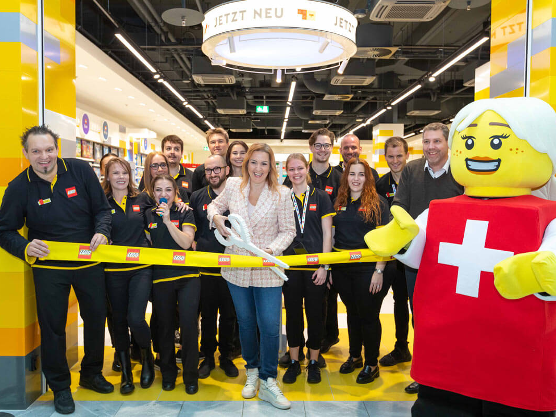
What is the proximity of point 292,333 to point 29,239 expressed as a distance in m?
1.93

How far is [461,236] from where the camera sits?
1.88 metres

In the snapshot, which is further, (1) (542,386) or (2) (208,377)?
(2) (208,377)

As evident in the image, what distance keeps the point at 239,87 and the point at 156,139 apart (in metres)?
6.95

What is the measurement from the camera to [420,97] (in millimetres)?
16773

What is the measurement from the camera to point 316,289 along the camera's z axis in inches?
124

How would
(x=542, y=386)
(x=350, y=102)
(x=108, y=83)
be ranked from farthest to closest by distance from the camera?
(x=350, y=102) > (x=108, y=83) > (x=542, y=386)

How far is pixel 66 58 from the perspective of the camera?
11.2ft

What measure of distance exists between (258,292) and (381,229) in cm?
111

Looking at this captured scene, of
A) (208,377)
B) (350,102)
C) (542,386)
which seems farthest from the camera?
(350,102)

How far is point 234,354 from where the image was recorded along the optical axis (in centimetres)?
376

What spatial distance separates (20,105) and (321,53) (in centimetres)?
201

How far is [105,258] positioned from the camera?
9.17ft

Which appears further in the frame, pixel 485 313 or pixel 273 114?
pixel 273 114

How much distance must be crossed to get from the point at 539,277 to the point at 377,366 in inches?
79.9

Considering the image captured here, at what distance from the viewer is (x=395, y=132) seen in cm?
1747

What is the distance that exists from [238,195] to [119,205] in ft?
3.06

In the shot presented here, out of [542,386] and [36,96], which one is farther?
[36,96]

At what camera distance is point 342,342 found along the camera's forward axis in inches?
168

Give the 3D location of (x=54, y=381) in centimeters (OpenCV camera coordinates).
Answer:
(-147, 114, 286)

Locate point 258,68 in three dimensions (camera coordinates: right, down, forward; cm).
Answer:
(-14, -103, 320)

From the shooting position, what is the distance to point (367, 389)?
3.22 metres

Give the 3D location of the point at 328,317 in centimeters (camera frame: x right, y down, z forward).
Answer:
(46, 100, 400)
